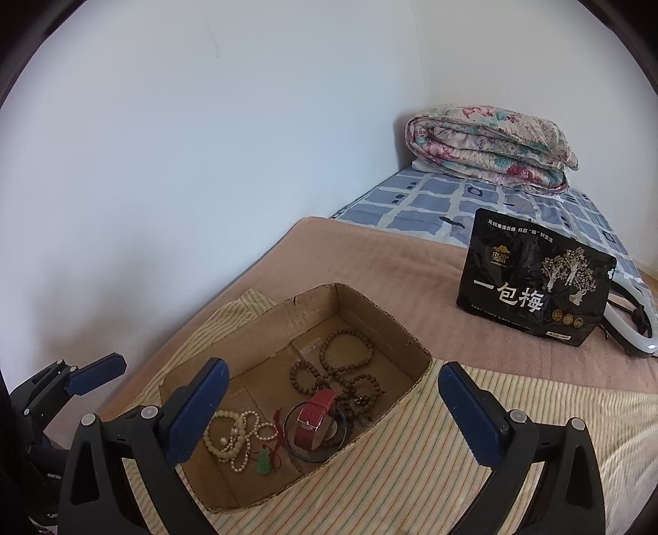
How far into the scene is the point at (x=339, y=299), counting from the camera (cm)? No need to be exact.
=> 34 cm.
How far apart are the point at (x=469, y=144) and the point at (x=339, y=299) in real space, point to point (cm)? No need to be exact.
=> 90 cm.
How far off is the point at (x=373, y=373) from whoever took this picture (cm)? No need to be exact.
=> 28 cm.
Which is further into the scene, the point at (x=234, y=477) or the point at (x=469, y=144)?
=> The point at (x=469, y=144).
